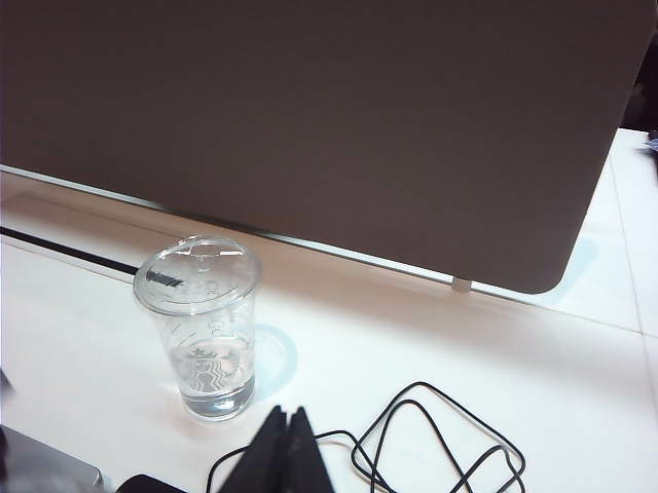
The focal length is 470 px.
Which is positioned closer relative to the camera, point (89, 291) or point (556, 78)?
point (556, 78)

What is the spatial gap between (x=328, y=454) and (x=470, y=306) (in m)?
0.25

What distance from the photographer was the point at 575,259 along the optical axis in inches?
25.07

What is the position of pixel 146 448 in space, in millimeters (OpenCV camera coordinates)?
(-160, 173, 400)

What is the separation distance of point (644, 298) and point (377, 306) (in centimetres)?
32.7

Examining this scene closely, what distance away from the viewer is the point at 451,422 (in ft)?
1.40

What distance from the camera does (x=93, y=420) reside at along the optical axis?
422mm

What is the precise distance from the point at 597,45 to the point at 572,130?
72 millimetres

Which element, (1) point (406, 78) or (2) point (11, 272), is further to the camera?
(2) point (11, 272)

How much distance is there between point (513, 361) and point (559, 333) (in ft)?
0.25

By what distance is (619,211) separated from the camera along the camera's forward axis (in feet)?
2.45

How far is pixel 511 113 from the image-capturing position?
42.2 cm

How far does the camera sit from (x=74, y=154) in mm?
695

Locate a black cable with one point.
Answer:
[441, 439]

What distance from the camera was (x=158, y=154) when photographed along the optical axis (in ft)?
2.06

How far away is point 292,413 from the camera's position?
42.8 cm

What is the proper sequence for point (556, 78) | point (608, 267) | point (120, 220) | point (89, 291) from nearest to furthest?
point (556, 78)
point (89, 291)
point (608, 267)
point (120, 220)

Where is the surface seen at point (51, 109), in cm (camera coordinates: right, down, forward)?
(-39.4, -18.9, 65.4)
